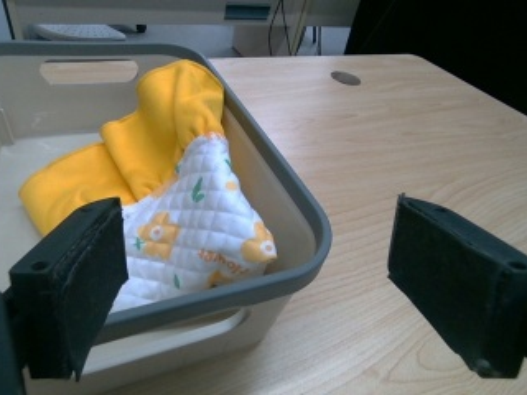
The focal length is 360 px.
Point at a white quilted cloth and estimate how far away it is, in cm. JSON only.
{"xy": [200, 241], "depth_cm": 19.7}
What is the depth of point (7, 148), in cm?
32.0
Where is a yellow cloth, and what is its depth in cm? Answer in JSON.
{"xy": [122, 168], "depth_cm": 25.6}
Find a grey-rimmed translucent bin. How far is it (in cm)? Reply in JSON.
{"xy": [13, 114], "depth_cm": 31.4}
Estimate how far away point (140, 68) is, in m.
0.33
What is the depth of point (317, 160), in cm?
38.4
